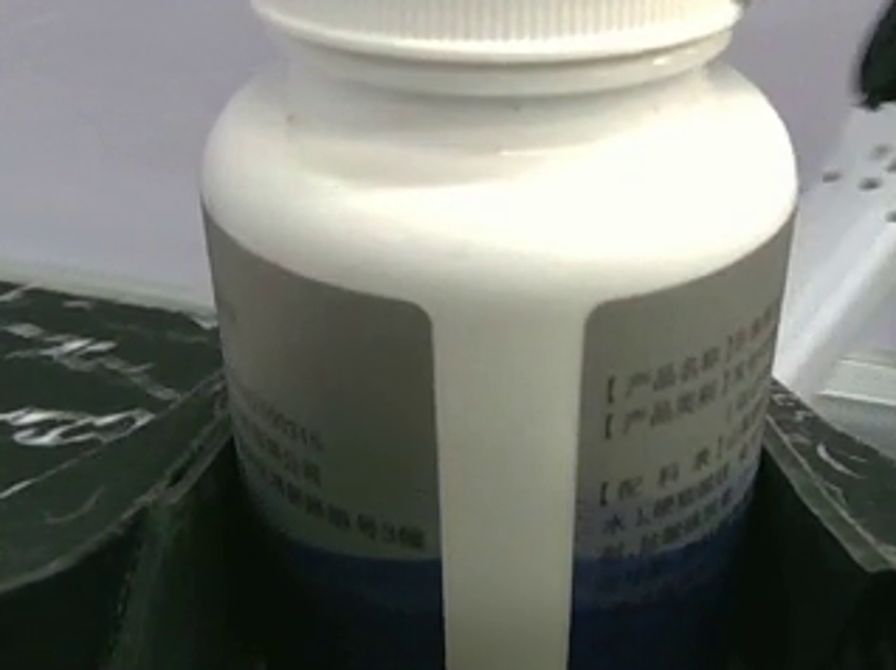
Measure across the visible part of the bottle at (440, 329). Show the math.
Actual span: about 4.6 cm
Endpoints: (221, 329), (776, 329)
Apparent span = 776 - 221 = 555 px
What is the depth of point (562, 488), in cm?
8.4
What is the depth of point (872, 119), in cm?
47.4
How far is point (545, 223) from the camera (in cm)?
7.7
